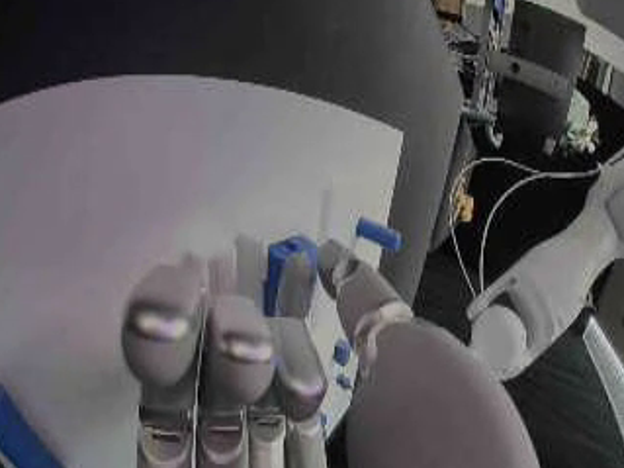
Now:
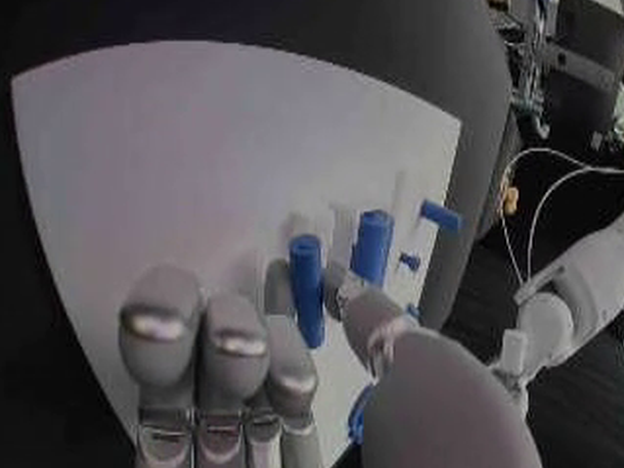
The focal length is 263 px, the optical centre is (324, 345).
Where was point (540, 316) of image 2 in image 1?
[492, 331]
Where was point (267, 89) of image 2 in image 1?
[143, 118]
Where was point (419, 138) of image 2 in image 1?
[351, 153]
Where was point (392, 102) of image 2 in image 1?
[313, 116]
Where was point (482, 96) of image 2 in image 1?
[428, 107]
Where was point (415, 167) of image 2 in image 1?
[348, 185]
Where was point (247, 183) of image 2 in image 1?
[126, 230]
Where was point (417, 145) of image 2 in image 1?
[349, 161]
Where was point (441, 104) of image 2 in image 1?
[379, 116]
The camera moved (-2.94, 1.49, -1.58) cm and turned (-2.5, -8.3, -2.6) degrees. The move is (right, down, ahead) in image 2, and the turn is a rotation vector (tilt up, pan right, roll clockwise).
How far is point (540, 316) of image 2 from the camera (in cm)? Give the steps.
Match in image 1: (492, 331)
Lens distortion: too large to triangulate
Estimated depth: about 30.5 cm
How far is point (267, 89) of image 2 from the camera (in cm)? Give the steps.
Match in image 1: (143, 118)
Lens distortion: too large to triangulate
Estimated depth: about 9.3 cm
